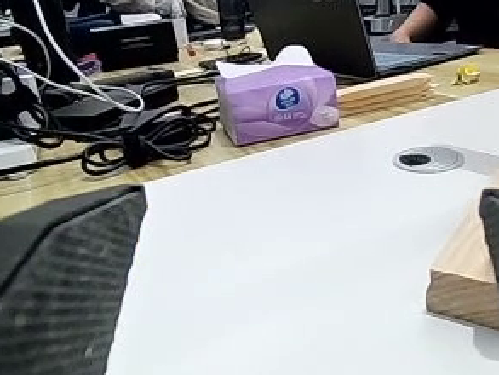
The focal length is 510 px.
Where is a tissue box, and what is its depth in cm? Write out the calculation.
Pixel: (276, 101)
Opposite edges: (220, 106), (335, 95)
Size in the image = √((335 - 220)² + (106 - 95)²) = 116 px
Real size ≈ 12.7 cm
Distance from the camera = focal length · real size / size in the image = 510 · 12.7 / 116 = 55.8 cm
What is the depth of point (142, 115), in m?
0.638
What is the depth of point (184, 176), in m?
0.489
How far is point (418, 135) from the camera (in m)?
0.539
